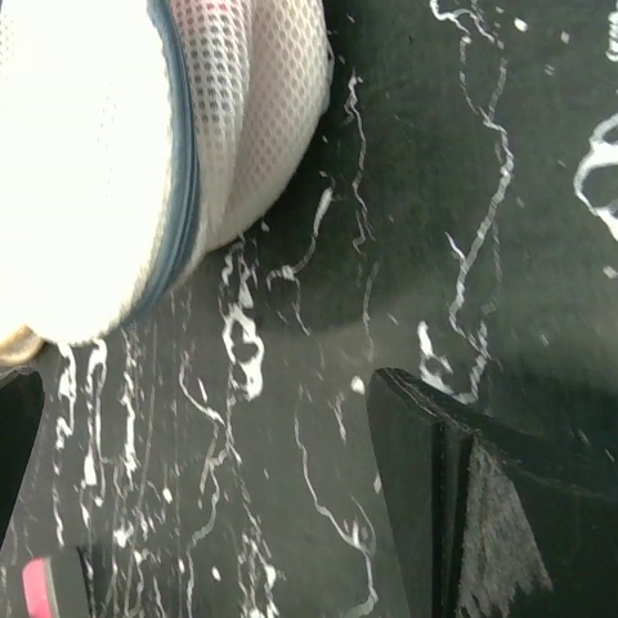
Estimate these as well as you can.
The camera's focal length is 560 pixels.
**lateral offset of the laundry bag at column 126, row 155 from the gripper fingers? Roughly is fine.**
left: 1 in

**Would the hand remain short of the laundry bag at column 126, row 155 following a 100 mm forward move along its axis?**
no

